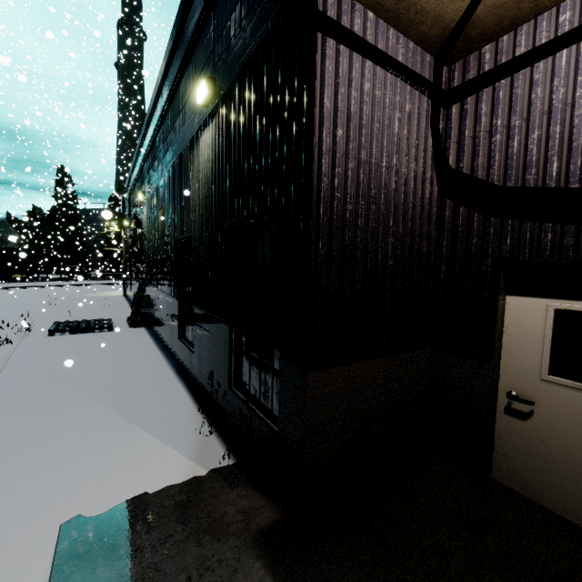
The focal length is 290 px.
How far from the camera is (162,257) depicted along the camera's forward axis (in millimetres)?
9148

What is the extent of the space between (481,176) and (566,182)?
0.77 metres

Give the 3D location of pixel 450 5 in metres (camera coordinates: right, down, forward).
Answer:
(1.50, -2.69, 2.74)

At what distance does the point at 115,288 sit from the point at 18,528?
116 feet

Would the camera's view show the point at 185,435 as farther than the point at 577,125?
Yes

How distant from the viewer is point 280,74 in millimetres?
3043

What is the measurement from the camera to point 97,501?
10.3ft

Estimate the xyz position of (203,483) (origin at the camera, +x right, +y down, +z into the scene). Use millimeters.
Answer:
(-1031, 2259, 3418)

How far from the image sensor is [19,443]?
13.5 ft

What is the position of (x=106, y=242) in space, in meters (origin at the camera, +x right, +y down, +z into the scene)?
(-33.84, -8.94, 53.47)

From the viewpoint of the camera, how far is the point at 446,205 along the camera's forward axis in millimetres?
3621

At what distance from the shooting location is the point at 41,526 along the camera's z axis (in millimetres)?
2832

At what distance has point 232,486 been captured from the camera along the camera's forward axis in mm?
3316

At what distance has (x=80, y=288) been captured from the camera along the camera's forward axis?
32000 mm

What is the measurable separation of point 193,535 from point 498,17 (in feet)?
18.7

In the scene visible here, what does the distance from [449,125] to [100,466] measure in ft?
20.0

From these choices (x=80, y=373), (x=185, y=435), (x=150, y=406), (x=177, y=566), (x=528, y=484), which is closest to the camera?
(x=177, y=566)

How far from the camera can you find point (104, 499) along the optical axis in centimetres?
317

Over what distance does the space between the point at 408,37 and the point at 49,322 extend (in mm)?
15535

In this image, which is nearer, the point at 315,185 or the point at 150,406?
the point at 315,185

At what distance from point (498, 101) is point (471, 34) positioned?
2.45ft

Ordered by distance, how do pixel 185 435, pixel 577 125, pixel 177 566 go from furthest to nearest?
pixel 185 435 → pixel 577 125 → pixel 177 566

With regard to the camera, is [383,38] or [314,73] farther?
[383,38]
